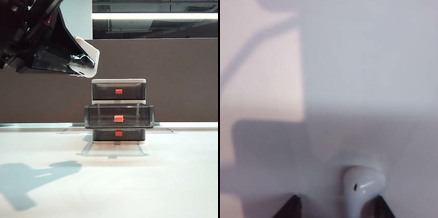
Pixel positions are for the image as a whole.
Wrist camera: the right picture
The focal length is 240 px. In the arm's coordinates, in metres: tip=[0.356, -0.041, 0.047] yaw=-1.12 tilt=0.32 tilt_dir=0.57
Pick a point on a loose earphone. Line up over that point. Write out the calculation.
Loose earphone: at (361, 190)
Going straight down, the gripper lands at: (338, 205)
Error right in the image: about 0.009 m
Error up in the image: about 0.009 m
Image right, in the arm's axes = (cos(yaw), sin(yaw)) = (cos(-1.12), sin(-1.12)) = (0.436, -0.900)
Image up, in the arm's axes = (-sin(yaw), cos(yaw)) = (0.900, 0.436)
Move = error right * image right + error up * image up = 0.009 * (0.436, -0.900) + 0.009 * (0.900, 0.436) = (0.012, -0.004) m
New position = tip + move = (0.356, -0.041) + (0.012, -0.004) = (0.368, -0.045) m
Distance to move = sqrt(0.012^2 + (-0.004)^2) = 0.013 m
Lined up to begin with (within 0.02 m)? 0.013 < 0.02, so yes
